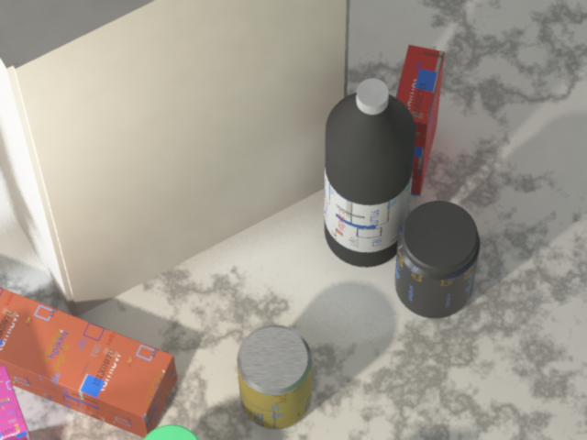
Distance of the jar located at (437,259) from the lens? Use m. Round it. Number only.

2.2

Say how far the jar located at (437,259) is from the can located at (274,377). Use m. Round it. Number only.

0.2

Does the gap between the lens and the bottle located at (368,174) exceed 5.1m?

no

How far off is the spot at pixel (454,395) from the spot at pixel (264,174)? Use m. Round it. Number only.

0.3

